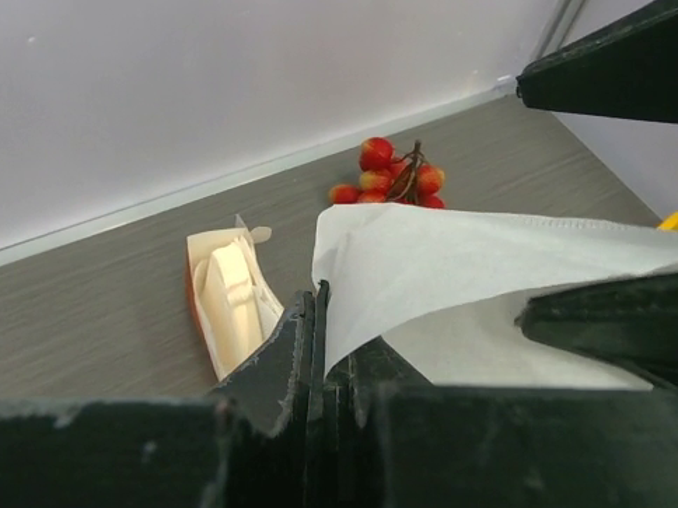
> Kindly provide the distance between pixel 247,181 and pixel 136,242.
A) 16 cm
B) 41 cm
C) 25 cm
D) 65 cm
A
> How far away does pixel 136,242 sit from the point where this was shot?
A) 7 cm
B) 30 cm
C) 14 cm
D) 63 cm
D
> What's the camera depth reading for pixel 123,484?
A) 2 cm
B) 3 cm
B
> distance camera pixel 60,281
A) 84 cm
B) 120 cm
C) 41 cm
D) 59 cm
D
